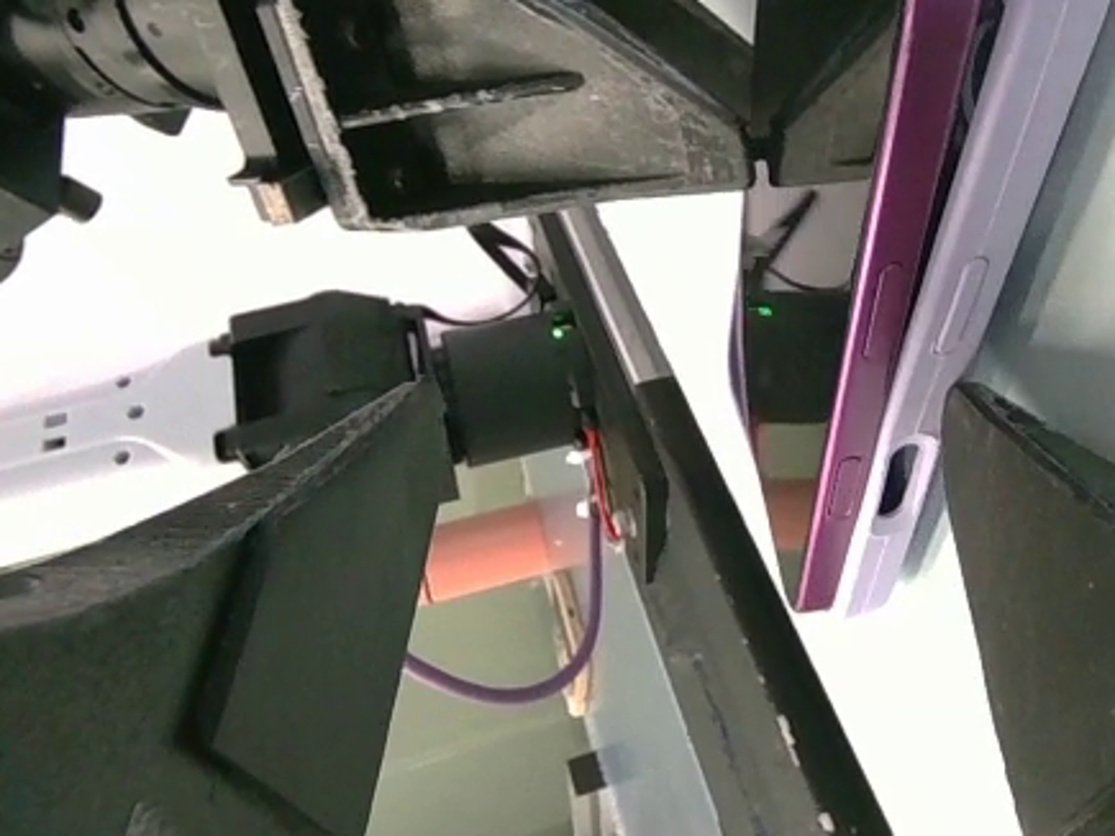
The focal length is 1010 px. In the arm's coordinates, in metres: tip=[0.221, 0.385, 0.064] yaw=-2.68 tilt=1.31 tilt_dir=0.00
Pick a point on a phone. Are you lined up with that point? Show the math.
Phone: at (857, 178)
Going straight down, the gripper lands at: (816, 377)
Offset right in the picture ≈ 0.013 m
Offset up in the picture ≈ 0.037 m
Picture right, in the arm's axes = (cos(yaw), sin(yaw)) = (cos(-2.68), sin(-2.68)) = (-0.895, -0.445)
Picture up, in the arm's axes = (-sin(yaw), cos(yaw)) = (0.445, -0.895)
Move = offset right · picture right + offset up · picture up = 0.013 · (-0.895, -0.445) + 0.037 · (0.445, -0.895) = (0.005, -0.039) m
New position = tip + move = (0.221, 0.385) + (0.005, -0.039) = (0.226, 0.346) m
Distance to move = √(0.005² + (-0.039)²) = 0.039 m
Lined up (within 0.02 m)? 0.039 ≥ 0.02, so no
